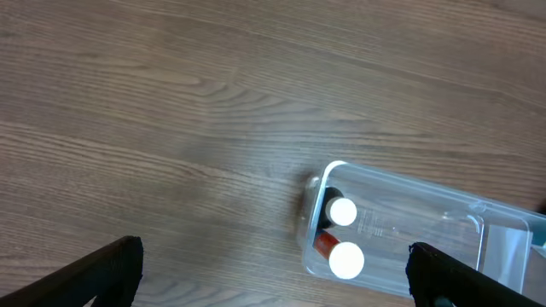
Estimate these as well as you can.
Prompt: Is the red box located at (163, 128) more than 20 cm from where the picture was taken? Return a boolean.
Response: I don't see a red box.

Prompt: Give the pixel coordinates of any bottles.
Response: (343, 247)

